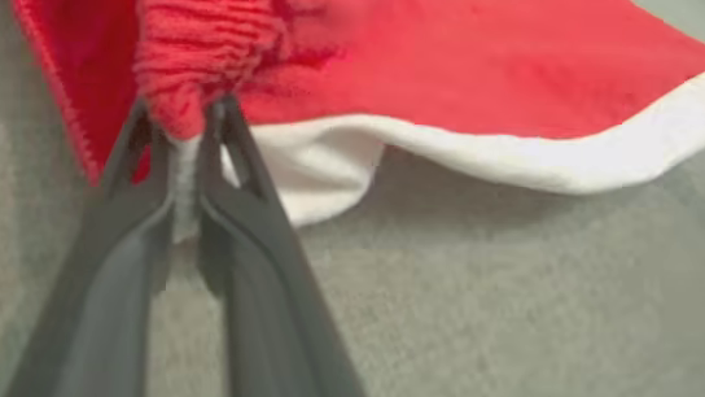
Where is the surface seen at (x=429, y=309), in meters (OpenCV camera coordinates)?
(0.017, 0.026, 0.173)

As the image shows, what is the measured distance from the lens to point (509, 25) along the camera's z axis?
0.818ft

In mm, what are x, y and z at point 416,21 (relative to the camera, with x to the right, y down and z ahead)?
(22, -59, 218)

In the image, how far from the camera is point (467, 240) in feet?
0.65

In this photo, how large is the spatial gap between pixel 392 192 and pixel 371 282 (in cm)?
3.0

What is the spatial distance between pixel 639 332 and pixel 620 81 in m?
0.08

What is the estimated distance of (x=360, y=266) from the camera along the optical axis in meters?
0.16

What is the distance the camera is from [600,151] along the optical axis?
8.80 inches

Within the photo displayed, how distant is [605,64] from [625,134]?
0.03m

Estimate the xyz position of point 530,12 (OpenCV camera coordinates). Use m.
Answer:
(0.067, -0.072, 0.261)

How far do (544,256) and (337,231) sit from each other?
81 millimetres

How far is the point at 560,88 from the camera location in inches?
9.37

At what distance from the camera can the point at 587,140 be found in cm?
22.5

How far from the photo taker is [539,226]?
8.87 inches

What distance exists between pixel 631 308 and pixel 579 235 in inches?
1.03

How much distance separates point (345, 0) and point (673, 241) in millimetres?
181

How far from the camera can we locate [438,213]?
194 mm

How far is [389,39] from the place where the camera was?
0.655 feet
